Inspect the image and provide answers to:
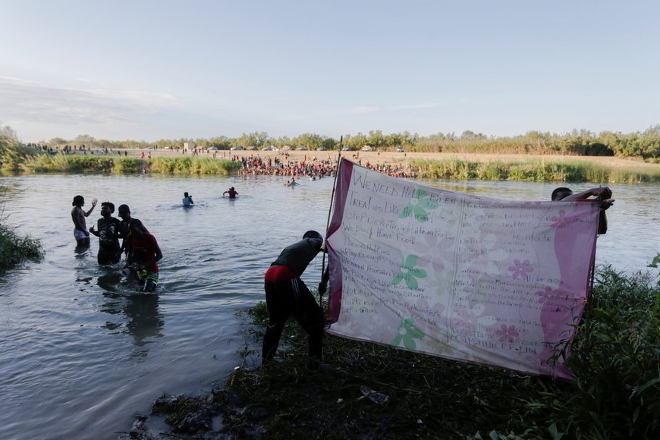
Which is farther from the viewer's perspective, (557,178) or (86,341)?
(557,178)

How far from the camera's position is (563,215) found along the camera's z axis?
4175mm

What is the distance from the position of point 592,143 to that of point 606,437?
6634cm

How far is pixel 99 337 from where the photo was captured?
20.2 feet

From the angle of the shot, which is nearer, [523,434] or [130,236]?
[523,434]

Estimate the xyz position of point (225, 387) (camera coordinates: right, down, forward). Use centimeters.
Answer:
(-115, 184, 452)

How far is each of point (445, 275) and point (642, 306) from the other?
302 cm

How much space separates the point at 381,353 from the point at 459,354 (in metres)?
1.05

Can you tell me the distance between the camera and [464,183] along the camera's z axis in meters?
36.8

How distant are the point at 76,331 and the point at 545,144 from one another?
63842mm

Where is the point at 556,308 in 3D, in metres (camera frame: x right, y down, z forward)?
(2.23, 0.87, 4.08)

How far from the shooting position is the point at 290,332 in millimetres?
5887

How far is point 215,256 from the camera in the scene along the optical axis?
11647 mm

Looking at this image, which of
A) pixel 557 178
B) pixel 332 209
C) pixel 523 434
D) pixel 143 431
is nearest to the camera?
pixel 523 434

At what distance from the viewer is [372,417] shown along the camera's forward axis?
3.79m

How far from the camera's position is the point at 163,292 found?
326 inches

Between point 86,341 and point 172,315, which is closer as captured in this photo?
point 86,341

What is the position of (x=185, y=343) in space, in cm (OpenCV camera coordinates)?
(-212, 181, 602)

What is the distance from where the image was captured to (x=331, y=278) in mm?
4602

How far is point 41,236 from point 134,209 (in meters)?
6.82

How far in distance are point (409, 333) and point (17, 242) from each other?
10.8m

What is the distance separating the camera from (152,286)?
26.0 feet

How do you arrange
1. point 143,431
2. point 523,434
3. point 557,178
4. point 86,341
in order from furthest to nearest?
point 557,178 > point 86,341 > point 143,431 > point 523,434
